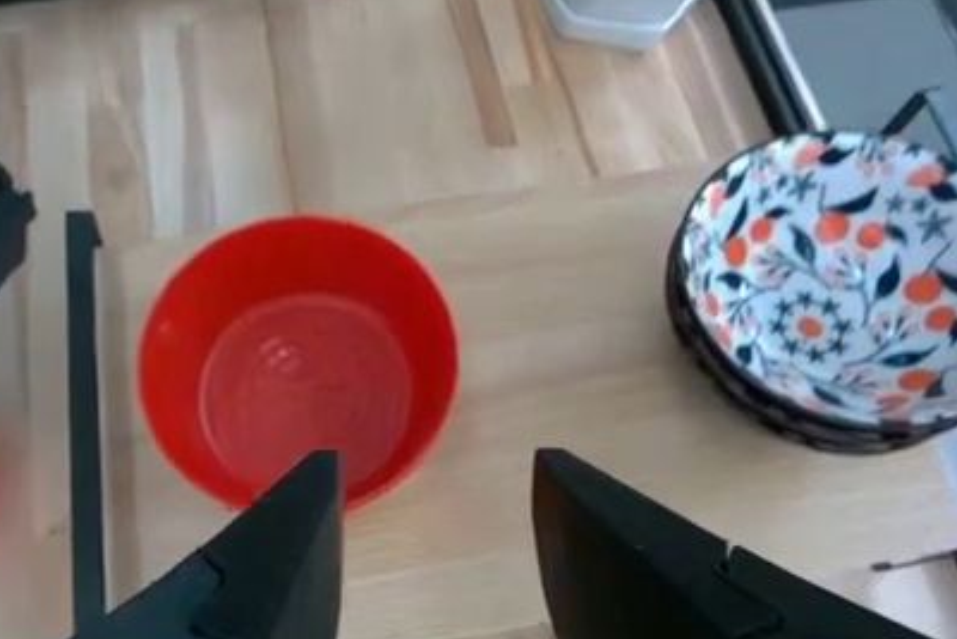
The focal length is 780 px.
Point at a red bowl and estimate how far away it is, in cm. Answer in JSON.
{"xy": [297, 341], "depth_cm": 32.4}
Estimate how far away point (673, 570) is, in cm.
7.2
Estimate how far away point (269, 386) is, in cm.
31.8
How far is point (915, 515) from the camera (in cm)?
31.7
